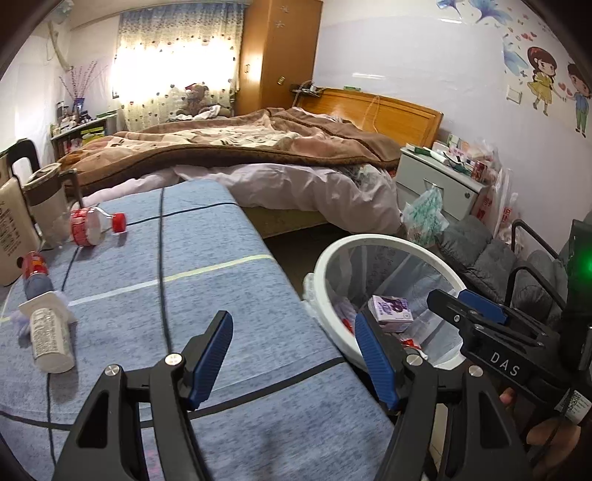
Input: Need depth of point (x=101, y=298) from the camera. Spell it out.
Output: seven inches
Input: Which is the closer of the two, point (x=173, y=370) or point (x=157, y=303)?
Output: point (x=173, y=370)
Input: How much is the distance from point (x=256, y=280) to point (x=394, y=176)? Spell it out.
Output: thirty-eight inches
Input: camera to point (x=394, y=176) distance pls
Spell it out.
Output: thirty-eight inches
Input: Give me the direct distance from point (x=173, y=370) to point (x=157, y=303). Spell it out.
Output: seven inches
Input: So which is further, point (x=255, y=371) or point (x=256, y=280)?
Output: point (x=256, y=280)
